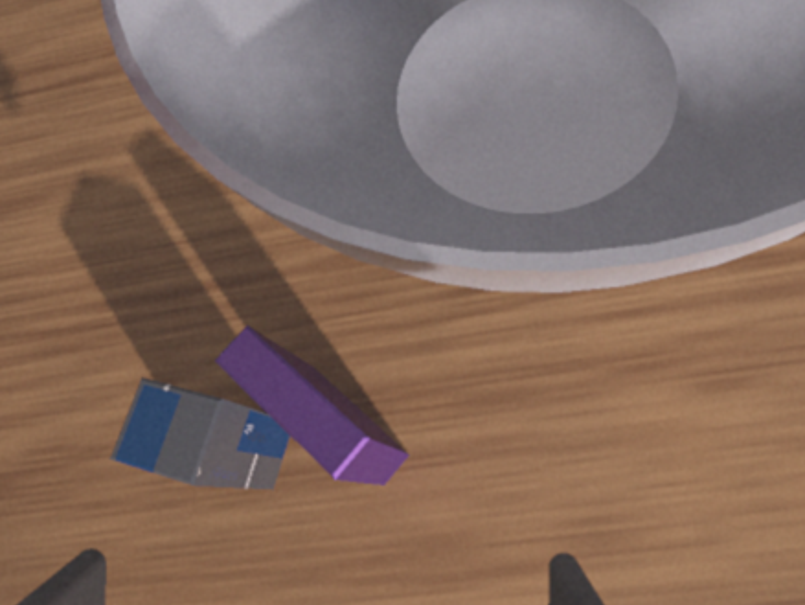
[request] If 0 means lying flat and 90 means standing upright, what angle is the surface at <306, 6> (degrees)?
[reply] 55 deg
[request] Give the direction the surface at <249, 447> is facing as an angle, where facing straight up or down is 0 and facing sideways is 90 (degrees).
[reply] 90 deg
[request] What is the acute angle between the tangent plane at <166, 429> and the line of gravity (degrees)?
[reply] 90 deg
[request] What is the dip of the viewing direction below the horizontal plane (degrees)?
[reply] 70 deg
